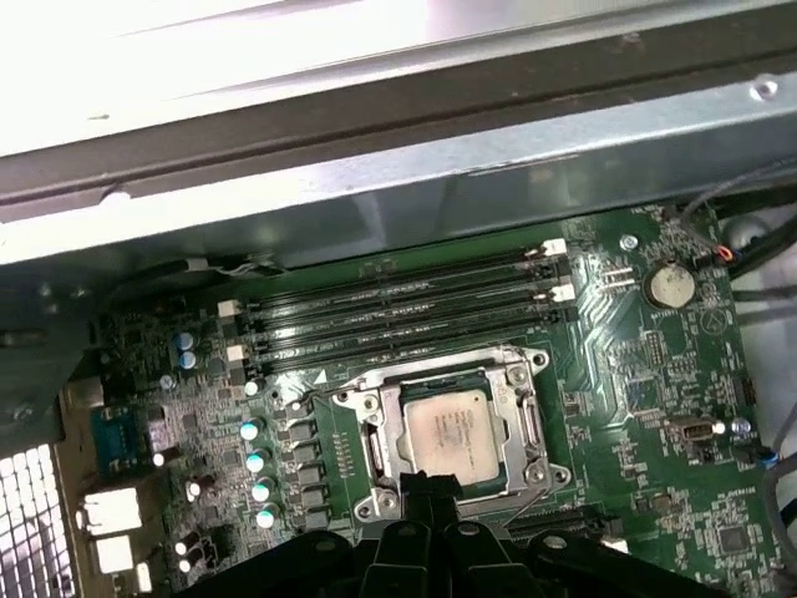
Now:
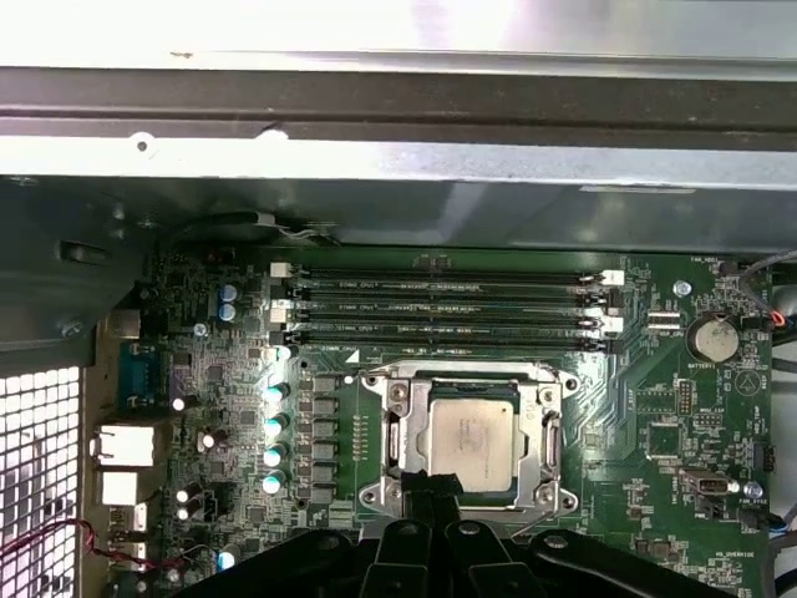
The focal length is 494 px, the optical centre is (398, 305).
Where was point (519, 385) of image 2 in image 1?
[487, 371]
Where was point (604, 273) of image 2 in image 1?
[545, 244]
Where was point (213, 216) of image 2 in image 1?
[141, 272]
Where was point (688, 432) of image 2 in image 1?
[664, 383]
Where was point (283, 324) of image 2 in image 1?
[244, 360]
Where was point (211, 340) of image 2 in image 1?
[179, 390]
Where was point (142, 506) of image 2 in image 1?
[143, 566]
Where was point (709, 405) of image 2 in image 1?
[680, 351]
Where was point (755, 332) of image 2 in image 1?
[710, 269]
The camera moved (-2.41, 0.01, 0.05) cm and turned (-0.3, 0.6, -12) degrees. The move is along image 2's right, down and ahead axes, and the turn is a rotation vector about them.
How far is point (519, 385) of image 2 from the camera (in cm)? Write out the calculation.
Match in image 1: (487, 371)
Lens distortion: small
Without the rotation = (487, 371) rotated by (0.3, -0.6, 12) degrees = (466, 385)
Parallax in x = 466 − 519 = -53 px
Pixels from centre = 466 − 398 = 68 px
Depth = (focal length × move right − pixels from centre × move ahead) ÷ parallax = (494 × (-2.41) − 68 × 0.05) ÷ (-53) = (-1190.54 − 3.4) ÷ (-53) = -1193.94 ÷ (-53) = 22.5 cm
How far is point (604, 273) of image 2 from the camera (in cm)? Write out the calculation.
Match in image 1: (545, 244)
Lens distortion: small
Without the rotation = (545, 244) rotated by (0.3, -0.6, 12) degrees = (549, 273)
Parallax in x = 549 − 604 = -55 px
Pixels from centre = 549 − 398 = 151 px
Depth = (focal length × move right − pixels from centre × move ahead) ÷ parallax = (494 × (-2.41) − 151 × 0.05) ÷ (-55) = (-1190.54 − 7.55) ÷ (-55) = -1198.09 ÷ (-55) = 21.8 cm
